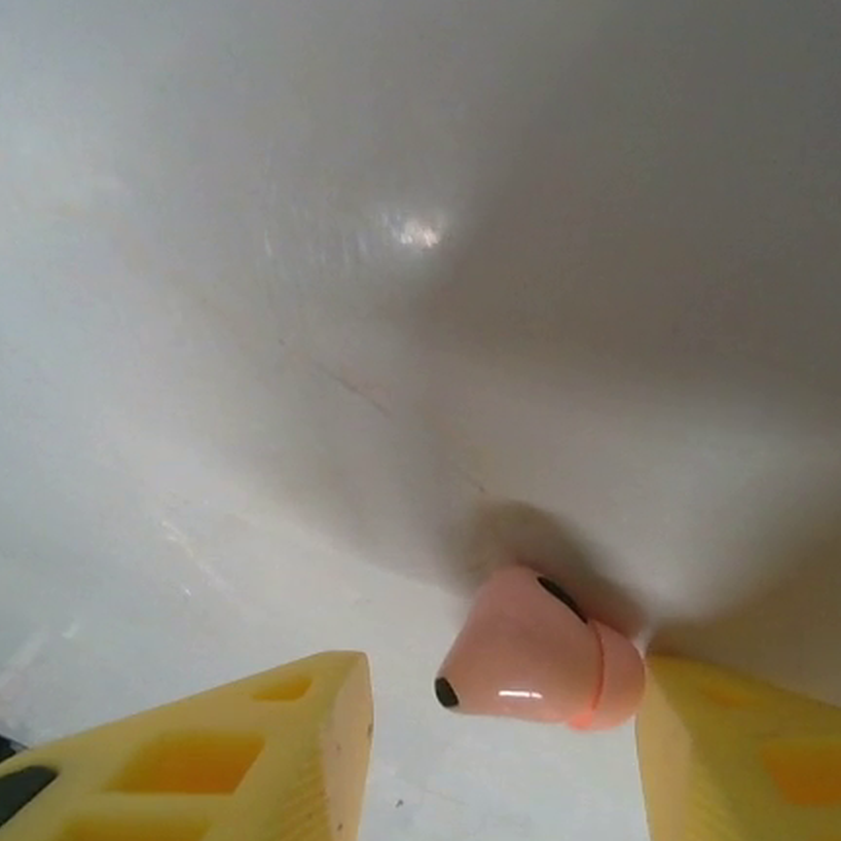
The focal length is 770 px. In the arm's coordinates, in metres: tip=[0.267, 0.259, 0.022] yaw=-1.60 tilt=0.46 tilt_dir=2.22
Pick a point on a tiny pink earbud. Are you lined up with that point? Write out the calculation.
Tiny pink earbud: at (526, 658)
Going straight down, the gripper lands at: (524, 641)
Error right in the picture: about 0.004 m
Error up in the picture: about 0.014 m (as if seen from straight overhead; perspective puts the point's pixel below the landing spot)
Picture right, in the arm's axes = (cos(yaw), sin(yaw)) = (cos(-1.60), sin(-1.60)) = (-0.029, -1.000)
Picture up, in the arm's axes = (-sin(yaw), cos(yaw)) = (1.000, -0.029)
Move = error right * picture right + error up * picture up = 0.004 * (-0.029, -1.000) + 0.014 * (1.000, -0.029) = (0.014, -0.004) m
New position = tip + move = (0.267, 0.259) + (0.014, -0.004) = (0.281, 0.255) m
Distance to move = sqrt(0.014^2 + (-0.004)^2) = 0.015 m
Lined up (within 0.02 m)? 0.015 < 0.02, so yes
